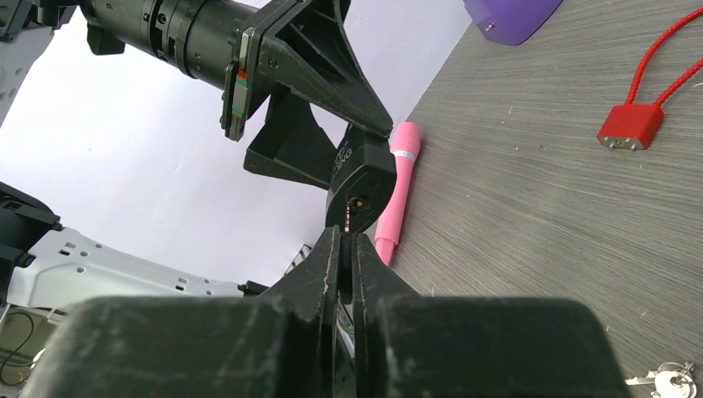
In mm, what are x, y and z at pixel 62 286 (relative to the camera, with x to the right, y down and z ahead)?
(-256, 76, 312)

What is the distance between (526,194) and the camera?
34.9cm

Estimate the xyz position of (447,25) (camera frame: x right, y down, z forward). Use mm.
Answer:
(185, -346, 705)

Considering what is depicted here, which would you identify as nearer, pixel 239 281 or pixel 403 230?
pixel 403 230

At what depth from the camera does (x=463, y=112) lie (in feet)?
1.696

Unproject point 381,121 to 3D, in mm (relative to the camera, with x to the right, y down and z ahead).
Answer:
(16, -44, 199)

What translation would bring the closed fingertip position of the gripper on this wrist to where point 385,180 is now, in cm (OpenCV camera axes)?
(2.0, -2.7, 4.0)

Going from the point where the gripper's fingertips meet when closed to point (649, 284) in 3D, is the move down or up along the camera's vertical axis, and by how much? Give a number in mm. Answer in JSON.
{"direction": "down", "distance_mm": 38}

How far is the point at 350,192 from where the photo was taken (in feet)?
0.635

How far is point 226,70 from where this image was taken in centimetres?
20.2

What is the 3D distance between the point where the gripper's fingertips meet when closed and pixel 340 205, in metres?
0.052

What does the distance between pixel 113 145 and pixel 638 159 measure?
70.3cm

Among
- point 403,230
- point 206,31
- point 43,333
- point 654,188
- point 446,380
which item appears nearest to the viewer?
point 446,380

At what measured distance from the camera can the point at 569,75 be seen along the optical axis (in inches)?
15.04

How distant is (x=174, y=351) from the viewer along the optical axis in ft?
0.103

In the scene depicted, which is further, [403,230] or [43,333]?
[43,333]

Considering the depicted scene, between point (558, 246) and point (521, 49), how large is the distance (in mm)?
310

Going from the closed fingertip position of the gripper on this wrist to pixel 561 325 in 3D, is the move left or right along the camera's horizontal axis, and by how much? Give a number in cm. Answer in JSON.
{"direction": "right", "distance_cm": 2.2}

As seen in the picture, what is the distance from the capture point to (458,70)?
0.594 m

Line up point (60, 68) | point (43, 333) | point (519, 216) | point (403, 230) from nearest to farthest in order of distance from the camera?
point (519, 216), point (403, 230), point (60, 68), point (43, 333)

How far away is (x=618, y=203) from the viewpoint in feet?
0.898

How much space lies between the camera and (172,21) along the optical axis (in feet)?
0.702

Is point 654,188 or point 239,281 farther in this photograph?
point 239,281

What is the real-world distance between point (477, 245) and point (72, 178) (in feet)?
2.102

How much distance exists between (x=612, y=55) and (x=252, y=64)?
0.355 metres

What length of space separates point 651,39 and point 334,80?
31.7 cm

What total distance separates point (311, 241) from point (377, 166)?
58.9cm
